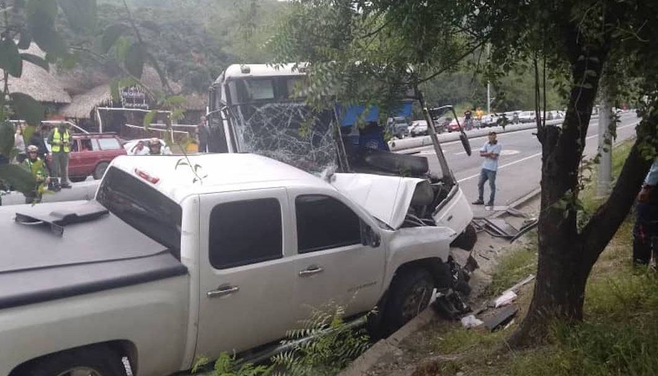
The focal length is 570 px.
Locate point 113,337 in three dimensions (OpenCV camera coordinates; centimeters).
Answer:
(-125, 87, 332)

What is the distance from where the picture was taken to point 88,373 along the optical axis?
130 inches

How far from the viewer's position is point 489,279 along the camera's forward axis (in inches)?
278

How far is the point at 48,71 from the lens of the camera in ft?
4.82

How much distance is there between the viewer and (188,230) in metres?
3.70

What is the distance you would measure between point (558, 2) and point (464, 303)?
139 inches

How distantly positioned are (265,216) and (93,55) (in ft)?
9.04

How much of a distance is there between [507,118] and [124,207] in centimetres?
291

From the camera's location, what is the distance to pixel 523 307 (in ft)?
17.5

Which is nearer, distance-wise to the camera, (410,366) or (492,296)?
(410,366)

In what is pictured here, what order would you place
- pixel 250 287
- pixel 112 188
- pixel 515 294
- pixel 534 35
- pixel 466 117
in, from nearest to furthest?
1. pixel 534 35
2. pixel 250 287
3. pixel 112 188
4. pixel 515 294
5. pixel 466 117

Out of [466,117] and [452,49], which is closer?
[452,49]

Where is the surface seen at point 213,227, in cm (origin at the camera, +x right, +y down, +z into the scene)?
(-77, 26, 382)

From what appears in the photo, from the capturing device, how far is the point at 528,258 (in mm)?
7328

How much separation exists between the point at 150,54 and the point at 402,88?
3091mm

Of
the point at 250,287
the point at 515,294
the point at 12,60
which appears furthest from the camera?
the point at 515,294

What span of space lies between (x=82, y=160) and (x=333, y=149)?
433 inches

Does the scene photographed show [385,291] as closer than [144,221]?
No

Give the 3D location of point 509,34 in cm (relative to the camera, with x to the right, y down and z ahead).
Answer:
(114, -97, 360)

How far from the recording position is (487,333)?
194 inches

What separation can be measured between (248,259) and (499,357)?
188 centimetres

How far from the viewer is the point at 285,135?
8273 mm

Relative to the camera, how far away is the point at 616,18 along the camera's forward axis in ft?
10.6
